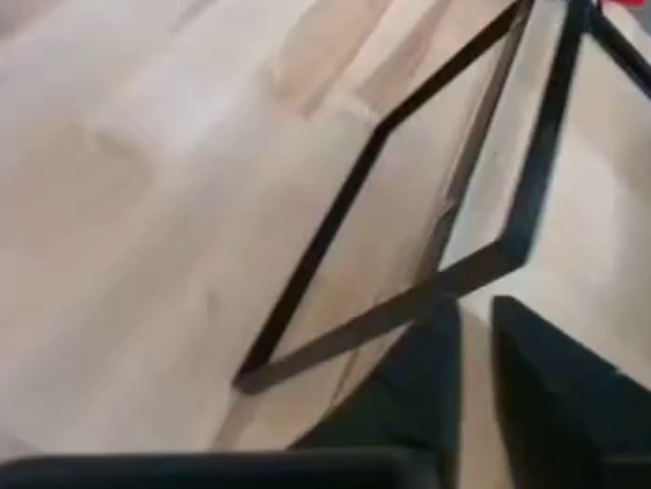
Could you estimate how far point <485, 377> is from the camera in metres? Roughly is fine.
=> Point <485, 377> sits about 0.38 m away.
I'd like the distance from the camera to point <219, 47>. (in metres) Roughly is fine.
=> 0.37 m, roughly.
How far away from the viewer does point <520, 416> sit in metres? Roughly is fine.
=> Maybe 0.08 m.
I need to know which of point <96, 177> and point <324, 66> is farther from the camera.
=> It's point <324, 66>.
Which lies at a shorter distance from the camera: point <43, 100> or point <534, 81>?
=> Should be point <534, 81>.
